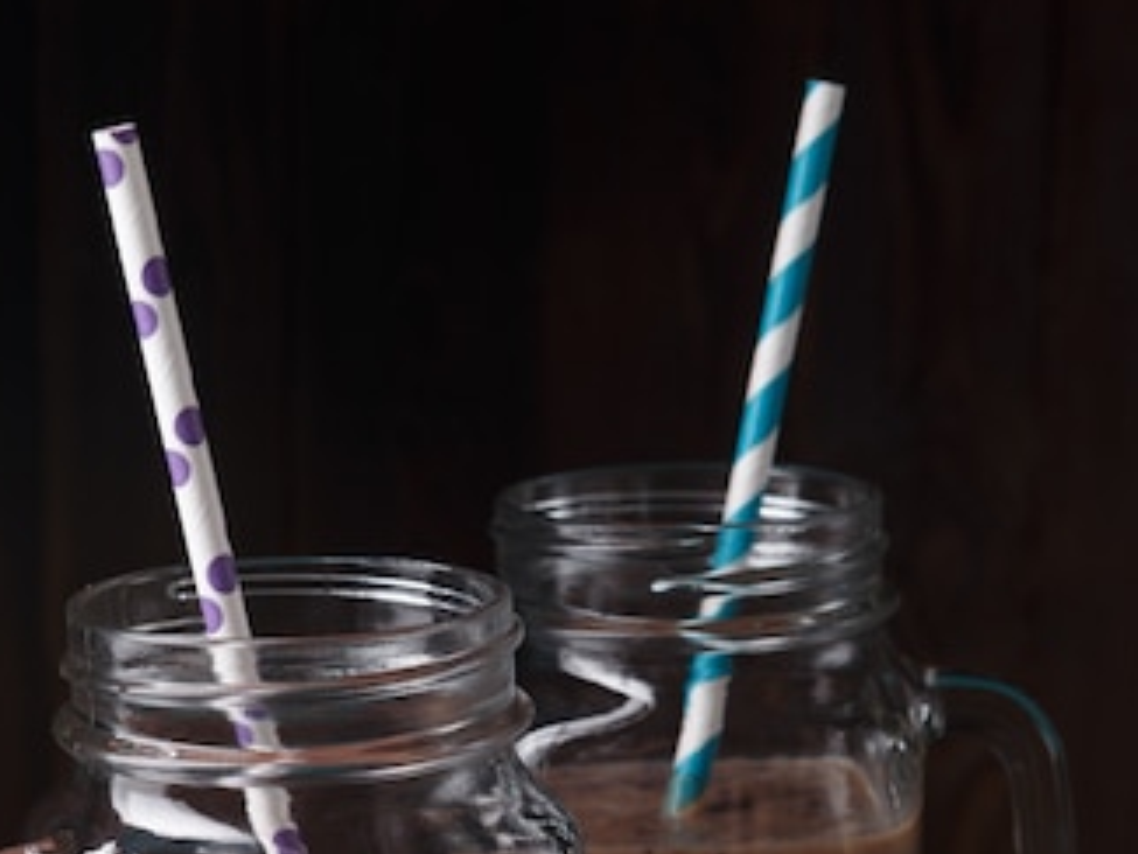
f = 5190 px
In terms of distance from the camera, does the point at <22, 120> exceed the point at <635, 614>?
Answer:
yes
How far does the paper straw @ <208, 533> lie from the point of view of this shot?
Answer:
approximately 768 millimeters
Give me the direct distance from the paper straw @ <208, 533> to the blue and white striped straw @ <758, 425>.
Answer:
approximately 105 millimeters
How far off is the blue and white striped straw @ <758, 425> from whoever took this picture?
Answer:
approximately 828 millimeters
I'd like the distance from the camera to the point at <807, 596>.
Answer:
approximately 840 millimeters
